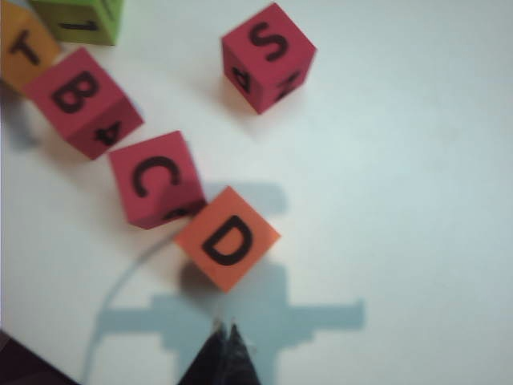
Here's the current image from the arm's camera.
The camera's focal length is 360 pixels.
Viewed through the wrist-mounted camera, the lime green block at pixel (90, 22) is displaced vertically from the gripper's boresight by 4.5 cm up.
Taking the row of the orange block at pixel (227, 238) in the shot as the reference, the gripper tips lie below it.
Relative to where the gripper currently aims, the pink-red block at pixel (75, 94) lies 12.2 cm left and 0.7 cm up.
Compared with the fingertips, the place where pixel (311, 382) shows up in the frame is lower.
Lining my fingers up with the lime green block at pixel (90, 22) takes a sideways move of 12.9 cm left.
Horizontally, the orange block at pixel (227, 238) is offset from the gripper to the left.
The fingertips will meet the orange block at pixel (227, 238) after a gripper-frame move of 1.6 cm left, 6.8 cm down and 12.3 cm forward.
